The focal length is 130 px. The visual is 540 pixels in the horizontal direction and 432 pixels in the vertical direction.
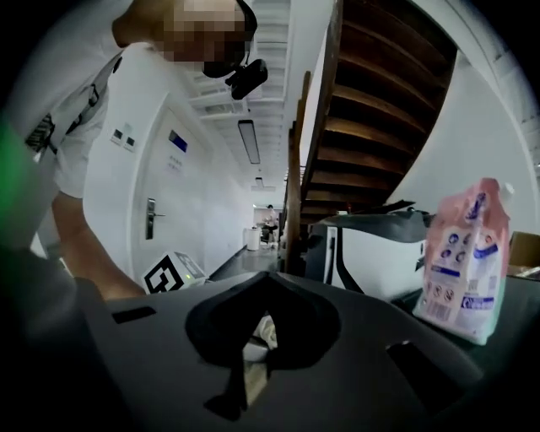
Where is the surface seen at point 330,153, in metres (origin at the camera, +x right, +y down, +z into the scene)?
(0.610, -0.566, 1.096)

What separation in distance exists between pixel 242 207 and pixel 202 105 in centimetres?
321.5

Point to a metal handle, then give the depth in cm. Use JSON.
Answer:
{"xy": [150, 218], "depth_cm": 83.9}

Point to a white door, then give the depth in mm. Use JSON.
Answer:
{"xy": [160, 168], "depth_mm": 911}

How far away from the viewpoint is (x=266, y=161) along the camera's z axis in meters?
3.275

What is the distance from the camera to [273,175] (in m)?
4.260

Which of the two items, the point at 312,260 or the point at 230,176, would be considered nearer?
the point at 312,260

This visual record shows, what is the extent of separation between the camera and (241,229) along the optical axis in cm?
415.7

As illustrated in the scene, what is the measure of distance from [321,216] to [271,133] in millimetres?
1712

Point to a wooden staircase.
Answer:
(371, 101)

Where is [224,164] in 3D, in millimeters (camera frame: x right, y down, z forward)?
(-875, -968, 2440)

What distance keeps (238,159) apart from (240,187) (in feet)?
2.790

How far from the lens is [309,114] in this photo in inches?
43.76

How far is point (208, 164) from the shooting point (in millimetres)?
1807

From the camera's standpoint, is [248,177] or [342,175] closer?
[342,175]

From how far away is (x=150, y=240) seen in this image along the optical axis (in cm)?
83.3

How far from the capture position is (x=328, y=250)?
626mm

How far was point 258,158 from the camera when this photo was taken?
2406 mm

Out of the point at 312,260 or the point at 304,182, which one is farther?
the point at 304,182

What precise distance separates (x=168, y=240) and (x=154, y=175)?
0.626 m
